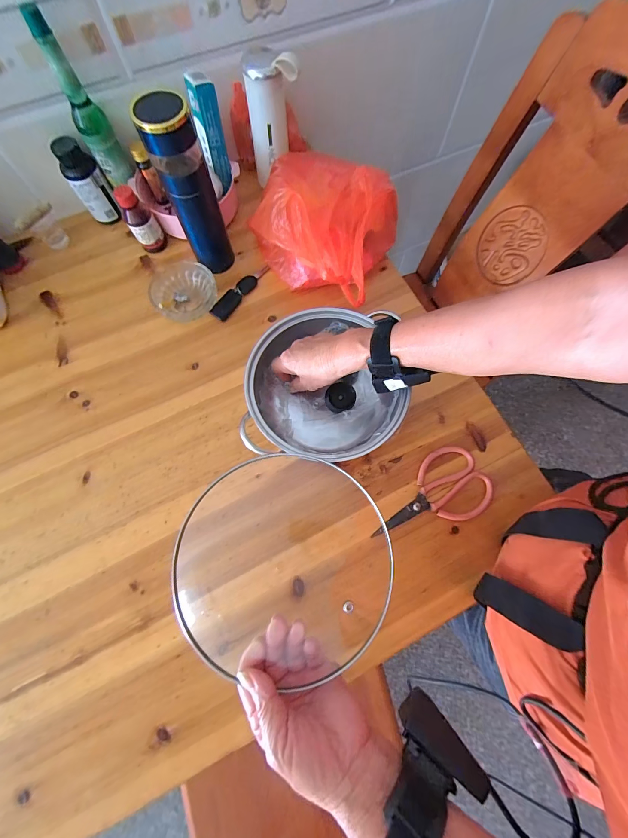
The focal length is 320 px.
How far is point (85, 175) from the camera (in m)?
0.504
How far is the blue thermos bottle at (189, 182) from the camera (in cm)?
45.5
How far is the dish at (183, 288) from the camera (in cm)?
52.1
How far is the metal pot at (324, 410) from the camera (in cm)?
45.0
